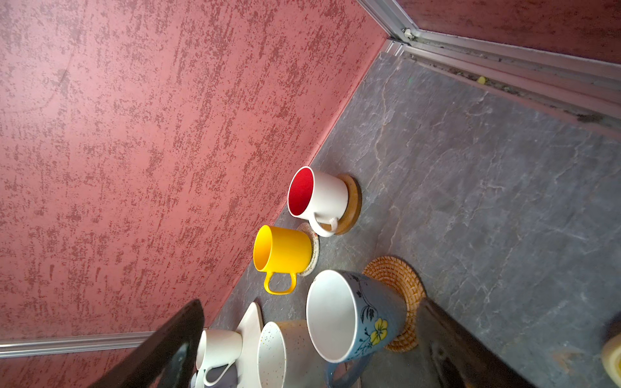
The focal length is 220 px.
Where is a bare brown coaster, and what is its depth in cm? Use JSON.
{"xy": [348, 220], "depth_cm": 37.9}
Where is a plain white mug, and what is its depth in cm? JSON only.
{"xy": [318, 196], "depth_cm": 34.6}
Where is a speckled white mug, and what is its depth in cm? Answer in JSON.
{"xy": [289, 364], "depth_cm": 29.2}
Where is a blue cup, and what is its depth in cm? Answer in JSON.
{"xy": [356, 311], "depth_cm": 20.4}
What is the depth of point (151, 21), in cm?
33.7
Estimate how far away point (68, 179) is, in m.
0.429
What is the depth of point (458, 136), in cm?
27.3
